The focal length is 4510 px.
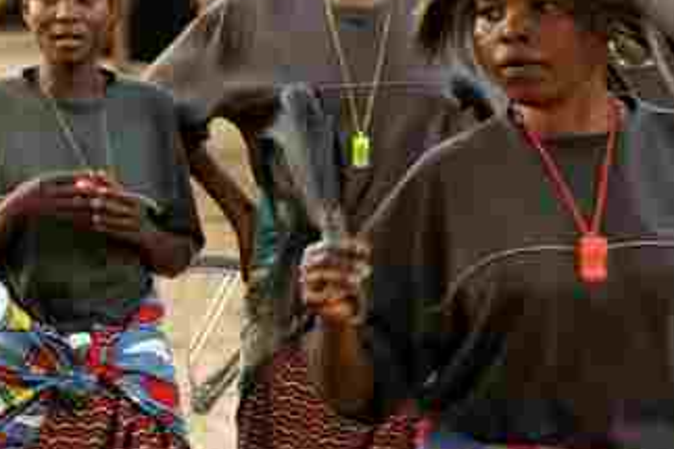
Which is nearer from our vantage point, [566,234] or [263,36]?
[566,234]

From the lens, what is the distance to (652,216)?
601cm

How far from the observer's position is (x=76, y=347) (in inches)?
343

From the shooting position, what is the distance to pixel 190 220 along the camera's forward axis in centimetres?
886

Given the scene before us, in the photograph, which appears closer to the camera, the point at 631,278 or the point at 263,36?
the point at 631,278

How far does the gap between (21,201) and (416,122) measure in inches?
32.8

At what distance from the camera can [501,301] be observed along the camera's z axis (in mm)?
5938

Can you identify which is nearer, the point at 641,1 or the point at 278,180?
the point at 641,1

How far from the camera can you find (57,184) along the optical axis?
331 inches

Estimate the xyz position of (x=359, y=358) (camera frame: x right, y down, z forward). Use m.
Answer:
(0.03, 0.18, 6.01)

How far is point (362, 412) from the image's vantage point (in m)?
6.18

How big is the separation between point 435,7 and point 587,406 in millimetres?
894

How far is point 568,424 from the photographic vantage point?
19.5 ft

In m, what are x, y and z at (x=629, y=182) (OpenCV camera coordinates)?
(0.39, -0.06, 6.04)

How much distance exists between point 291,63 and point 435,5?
7.42ft

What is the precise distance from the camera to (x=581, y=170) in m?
6.07

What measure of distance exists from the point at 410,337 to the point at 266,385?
9.19 ft

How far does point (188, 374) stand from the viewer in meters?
16.1

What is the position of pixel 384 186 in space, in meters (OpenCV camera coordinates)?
(0.09, -0.07, 8.66)

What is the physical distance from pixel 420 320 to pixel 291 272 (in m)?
2.64

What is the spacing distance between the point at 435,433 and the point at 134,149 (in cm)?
274
